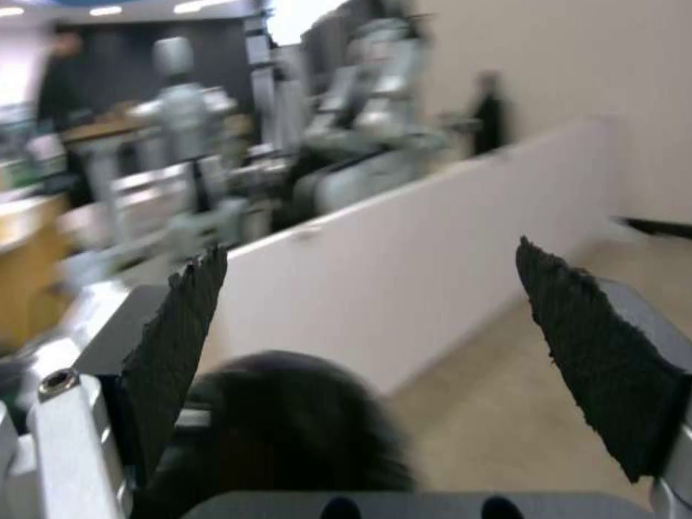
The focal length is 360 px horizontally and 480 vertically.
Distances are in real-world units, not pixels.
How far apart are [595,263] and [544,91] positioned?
2.363 feet

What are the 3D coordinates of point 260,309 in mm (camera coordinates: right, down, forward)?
(-170, 74, 715)

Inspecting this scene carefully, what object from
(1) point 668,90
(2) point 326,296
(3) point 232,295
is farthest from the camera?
(1) point 668,90

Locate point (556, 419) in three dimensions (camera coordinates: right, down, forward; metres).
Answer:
(0.488, 0.278, 0.825)

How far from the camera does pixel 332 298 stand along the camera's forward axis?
2.657 feet

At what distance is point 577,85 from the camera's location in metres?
1.63

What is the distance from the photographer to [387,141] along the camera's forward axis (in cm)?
137.2

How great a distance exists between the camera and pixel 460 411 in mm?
897

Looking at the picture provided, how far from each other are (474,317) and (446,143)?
0.69 m

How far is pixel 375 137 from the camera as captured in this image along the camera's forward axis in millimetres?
1372

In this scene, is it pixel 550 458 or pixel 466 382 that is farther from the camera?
pixel 466 382

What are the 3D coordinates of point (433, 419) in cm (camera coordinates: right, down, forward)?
(21.8, 29.7, 88.9)

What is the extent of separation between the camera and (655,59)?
4.577ft

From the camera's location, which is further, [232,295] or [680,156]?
[680,156]

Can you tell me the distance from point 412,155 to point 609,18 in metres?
0.92

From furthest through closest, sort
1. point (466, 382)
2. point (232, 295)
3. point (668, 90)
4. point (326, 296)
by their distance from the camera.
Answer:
point (668, 90)
point (466, 382)
point (326, 296)
point (232, 295)

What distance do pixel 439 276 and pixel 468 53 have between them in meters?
1.46

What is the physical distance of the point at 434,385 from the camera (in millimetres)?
987

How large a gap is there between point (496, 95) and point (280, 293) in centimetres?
167.6

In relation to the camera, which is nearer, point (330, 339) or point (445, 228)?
point (330, 339)

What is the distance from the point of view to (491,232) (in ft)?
3.64

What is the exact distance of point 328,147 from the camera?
5.781ft

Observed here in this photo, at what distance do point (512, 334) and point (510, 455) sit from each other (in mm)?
412
